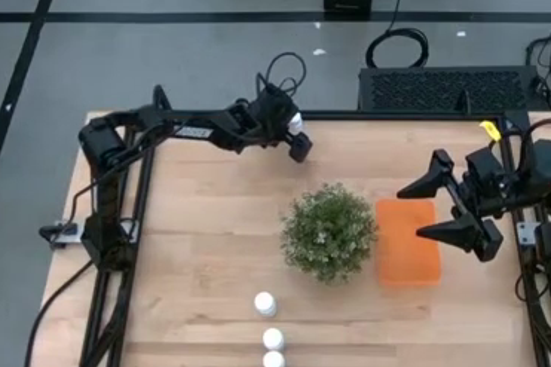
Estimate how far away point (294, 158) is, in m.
1.057
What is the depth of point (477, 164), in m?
0.626
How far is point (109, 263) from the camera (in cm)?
95.7
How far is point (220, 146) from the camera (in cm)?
91.1
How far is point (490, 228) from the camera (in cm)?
60.9
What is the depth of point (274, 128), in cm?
102.0
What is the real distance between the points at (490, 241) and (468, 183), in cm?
10.1
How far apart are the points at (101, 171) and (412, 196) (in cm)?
48.2
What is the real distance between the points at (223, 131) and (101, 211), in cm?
26.0
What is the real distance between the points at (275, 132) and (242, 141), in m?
0.114
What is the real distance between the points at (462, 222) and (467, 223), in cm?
0.7
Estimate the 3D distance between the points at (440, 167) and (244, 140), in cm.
41.4
